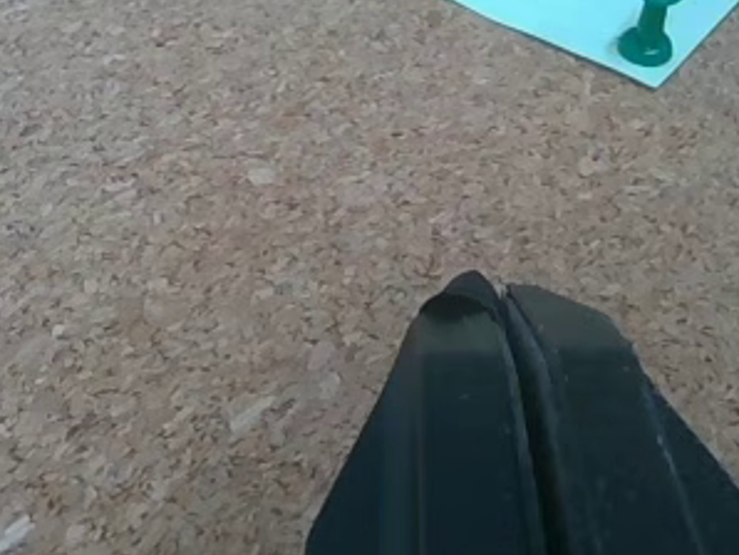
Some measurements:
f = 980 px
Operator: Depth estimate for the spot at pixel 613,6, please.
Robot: Roughly 15.6 cm
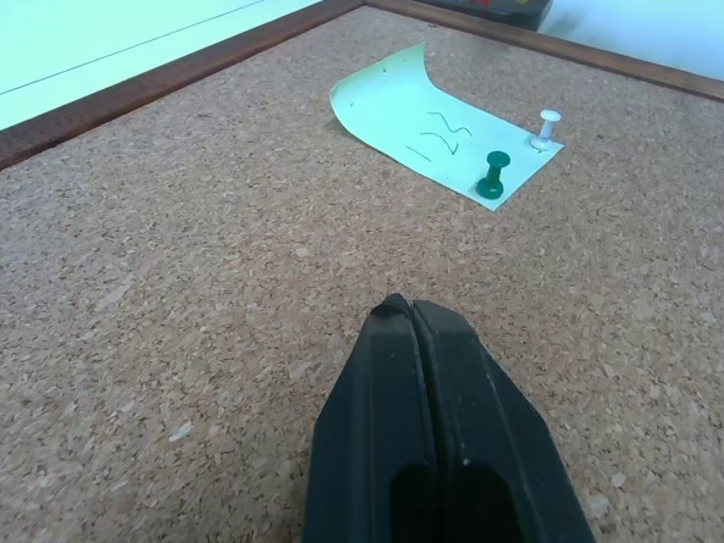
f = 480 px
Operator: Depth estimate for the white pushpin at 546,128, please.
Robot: Roughly 16.4 cm
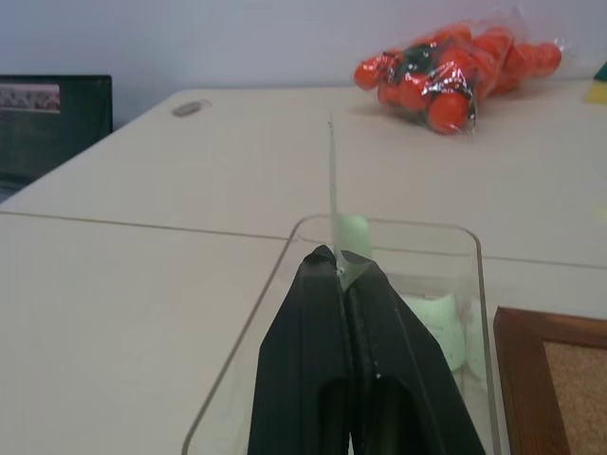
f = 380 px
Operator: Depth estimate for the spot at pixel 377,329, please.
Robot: Roughly 6.5 cm
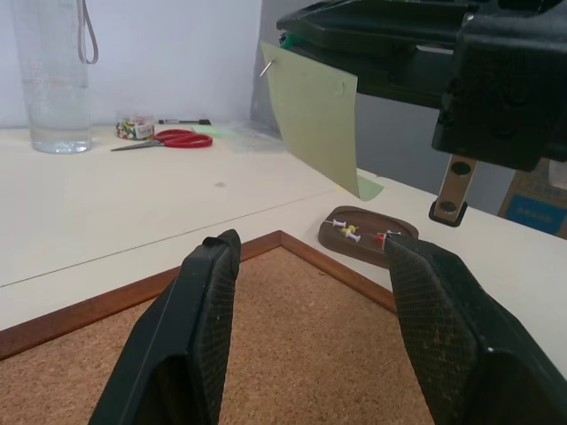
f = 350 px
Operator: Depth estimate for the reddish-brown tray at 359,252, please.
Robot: Roughly 30.0 cm
